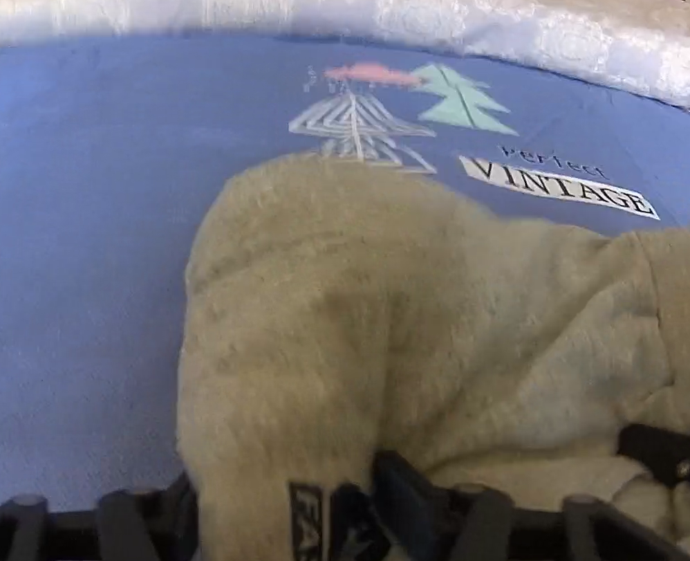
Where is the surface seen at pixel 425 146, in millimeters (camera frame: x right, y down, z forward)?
(55, -91, 340)

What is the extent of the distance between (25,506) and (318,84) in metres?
0.39

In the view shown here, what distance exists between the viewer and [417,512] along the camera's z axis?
0.320 ft

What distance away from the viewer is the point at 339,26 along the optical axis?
51.0 centimetres

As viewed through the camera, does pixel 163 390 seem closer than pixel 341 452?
No

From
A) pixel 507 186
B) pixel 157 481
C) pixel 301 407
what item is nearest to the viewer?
pixel 301 407

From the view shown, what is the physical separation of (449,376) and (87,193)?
217 millimetres

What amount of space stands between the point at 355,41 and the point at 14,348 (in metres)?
0.47

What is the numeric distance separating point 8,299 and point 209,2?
0.43 meters

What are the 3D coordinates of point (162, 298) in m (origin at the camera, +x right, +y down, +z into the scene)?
(-0.075, 0.006, 0.204)

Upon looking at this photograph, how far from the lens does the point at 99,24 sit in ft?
1.60

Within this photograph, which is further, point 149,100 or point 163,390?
point 149,100

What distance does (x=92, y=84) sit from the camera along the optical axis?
1.244 ft

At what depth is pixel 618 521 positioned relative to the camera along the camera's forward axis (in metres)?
0.08

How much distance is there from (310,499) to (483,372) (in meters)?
0.07

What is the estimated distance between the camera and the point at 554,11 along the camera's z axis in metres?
0.52

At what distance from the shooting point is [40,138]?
30.4cm

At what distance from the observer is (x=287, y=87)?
396 millimetres

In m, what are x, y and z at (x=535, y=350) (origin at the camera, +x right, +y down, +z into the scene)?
(0.064, 0.022, 0.163)

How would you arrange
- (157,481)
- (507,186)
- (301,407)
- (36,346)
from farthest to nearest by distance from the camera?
(507,186), (36,346), (157,481), (301,407)

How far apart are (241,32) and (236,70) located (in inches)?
5.00

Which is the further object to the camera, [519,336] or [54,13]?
[54,13]

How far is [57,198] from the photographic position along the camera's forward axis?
0.825 feet
